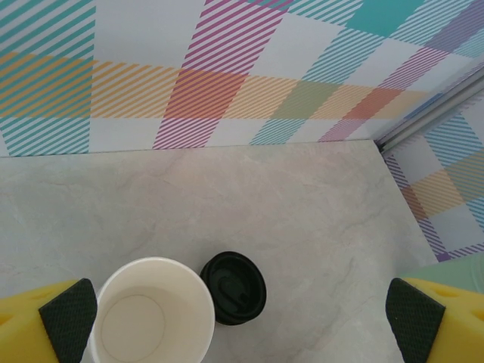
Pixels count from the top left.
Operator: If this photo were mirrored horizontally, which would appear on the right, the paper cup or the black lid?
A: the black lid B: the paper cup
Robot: B: the paper cup
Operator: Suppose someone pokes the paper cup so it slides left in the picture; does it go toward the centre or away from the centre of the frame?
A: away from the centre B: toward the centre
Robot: A: away from the centre
